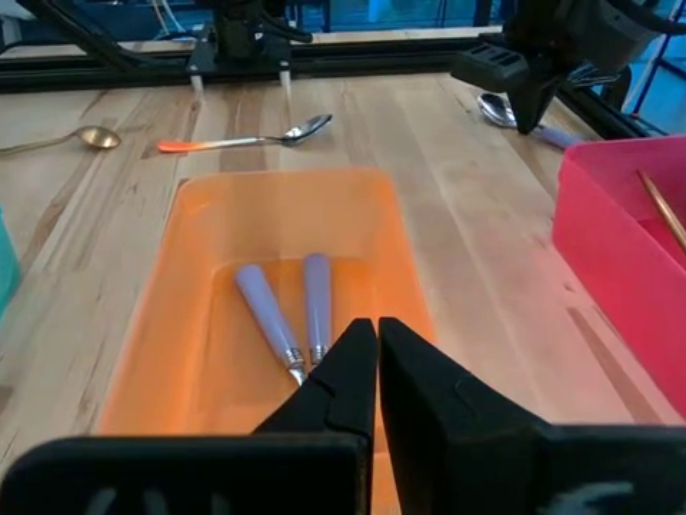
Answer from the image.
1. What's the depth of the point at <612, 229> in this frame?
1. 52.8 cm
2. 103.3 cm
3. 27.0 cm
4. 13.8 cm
3.
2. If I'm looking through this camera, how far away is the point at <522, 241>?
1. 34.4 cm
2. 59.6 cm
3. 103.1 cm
1.
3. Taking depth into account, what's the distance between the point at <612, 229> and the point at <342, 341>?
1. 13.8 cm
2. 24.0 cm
2.
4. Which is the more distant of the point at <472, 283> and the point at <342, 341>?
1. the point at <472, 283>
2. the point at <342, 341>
1.
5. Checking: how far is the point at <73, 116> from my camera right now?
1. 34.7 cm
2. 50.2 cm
2.
